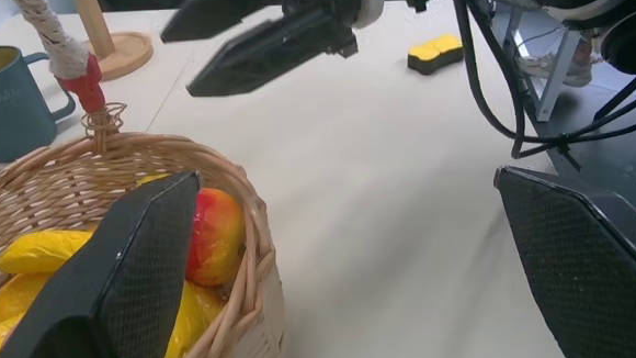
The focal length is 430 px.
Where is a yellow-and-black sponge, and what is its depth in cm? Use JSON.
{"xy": [427, 57], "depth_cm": 50.9}
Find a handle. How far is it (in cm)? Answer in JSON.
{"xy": [66, 111], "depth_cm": 53.8}
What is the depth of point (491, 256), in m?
0.312
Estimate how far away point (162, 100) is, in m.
0.555
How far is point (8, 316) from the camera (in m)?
0.243
